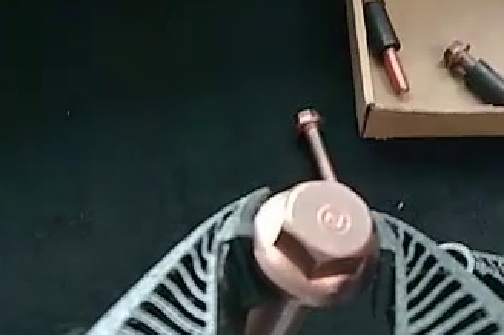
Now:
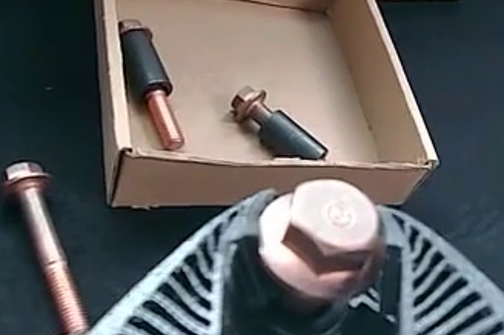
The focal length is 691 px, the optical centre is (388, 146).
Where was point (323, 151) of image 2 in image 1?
out of view
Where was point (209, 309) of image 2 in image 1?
on the gripper
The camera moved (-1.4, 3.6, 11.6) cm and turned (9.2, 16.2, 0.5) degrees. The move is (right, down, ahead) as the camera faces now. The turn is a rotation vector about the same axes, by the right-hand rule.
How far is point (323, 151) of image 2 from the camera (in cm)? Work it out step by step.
Same point in image 1: out of view, so can't triangulate
Depth by eye ≈ 37.5 cm
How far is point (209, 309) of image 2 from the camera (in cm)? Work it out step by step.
Same point in image 1: it moves with the camera, so can't triangulate
Depth by eye ≈ 10.0 cm
